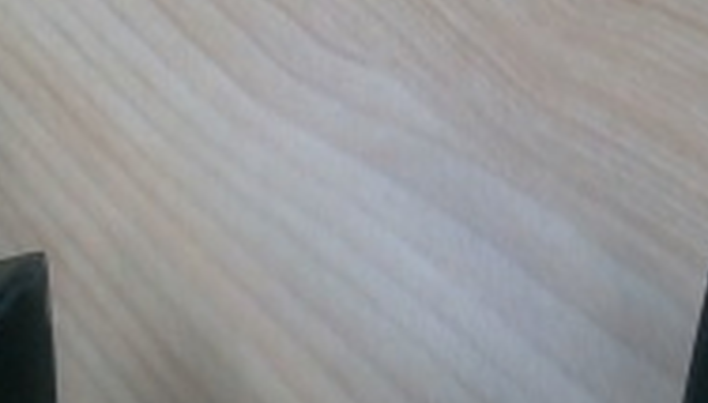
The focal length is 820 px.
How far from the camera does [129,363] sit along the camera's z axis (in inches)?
5.36

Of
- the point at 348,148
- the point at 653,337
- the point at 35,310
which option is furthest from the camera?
the point at 348,148

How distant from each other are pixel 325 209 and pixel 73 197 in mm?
49

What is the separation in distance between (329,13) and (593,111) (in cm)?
5.8

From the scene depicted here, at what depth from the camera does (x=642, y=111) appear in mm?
160

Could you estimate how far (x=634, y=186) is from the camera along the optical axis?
151 mm

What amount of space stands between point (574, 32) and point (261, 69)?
6.3cm

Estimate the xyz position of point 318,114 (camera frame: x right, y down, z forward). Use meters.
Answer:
(-0.007, -0.017, 0.163)

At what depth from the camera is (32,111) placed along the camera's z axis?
0.546 feet

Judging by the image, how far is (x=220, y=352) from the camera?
0.137m

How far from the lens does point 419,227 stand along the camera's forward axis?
14.8cm

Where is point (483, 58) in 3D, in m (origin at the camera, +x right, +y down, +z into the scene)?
(0.025, -0.028, 0.168)

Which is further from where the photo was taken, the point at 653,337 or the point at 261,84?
the point at 261,84

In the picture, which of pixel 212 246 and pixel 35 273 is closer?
pixel 35 273

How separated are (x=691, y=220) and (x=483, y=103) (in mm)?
43

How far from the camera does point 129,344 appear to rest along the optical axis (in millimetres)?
138

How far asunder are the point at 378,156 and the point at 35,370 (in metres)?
0.086

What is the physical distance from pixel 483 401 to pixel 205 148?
0.071 meters

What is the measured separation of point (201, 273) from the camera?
14.5 cm

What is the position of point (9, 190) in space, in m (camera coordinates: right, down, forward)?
(-0.068, -0.002, 0.156)

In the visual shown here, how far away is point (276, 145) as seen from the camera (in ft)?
0.523

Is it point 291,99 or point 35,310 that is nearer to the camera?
point 35,310

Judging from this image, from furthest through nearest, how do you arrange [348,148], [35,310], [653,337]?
1. [348,148]
2. [653,337]
3. [35,310]
